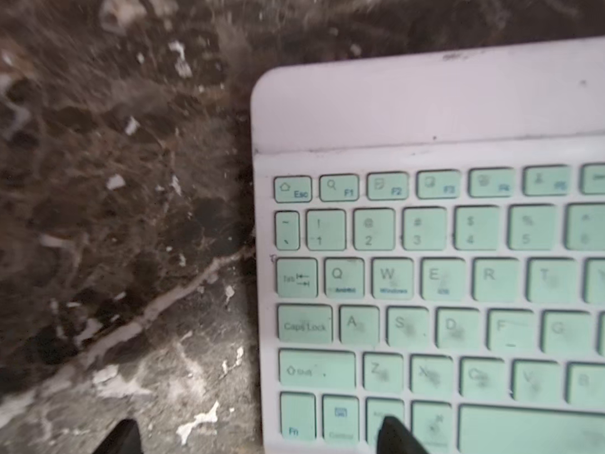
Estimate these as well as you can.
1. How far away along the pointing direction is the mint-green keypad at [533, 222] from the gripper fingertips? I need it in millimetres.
49 millimetres
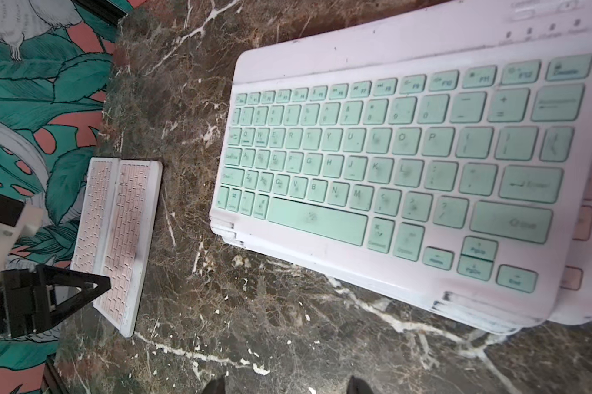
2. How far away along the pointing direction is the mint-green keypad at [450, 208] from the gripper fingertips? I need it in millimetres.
75 millimetres
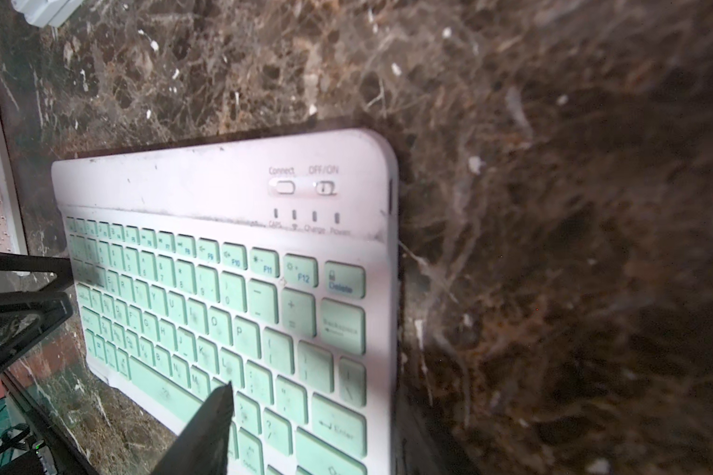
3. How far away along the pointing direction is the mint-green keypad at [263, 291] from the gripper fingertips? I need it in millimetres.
26 millimetres
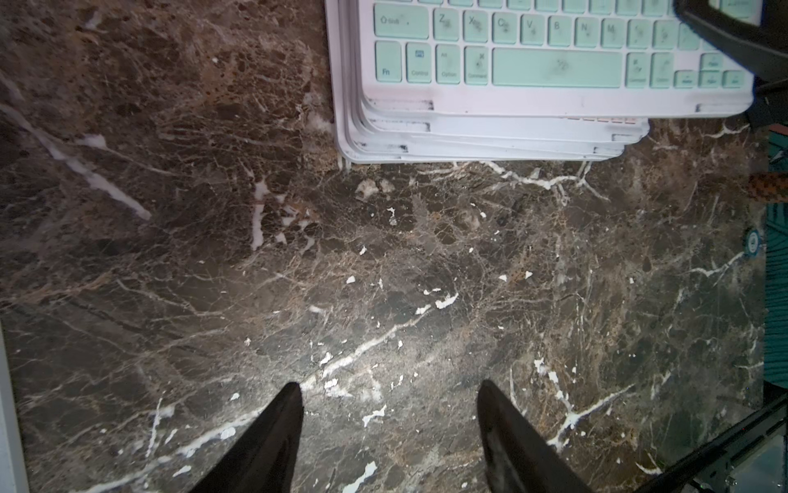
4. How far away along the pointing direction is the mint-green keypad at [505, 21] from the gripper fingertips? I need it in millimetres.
138 millimetres
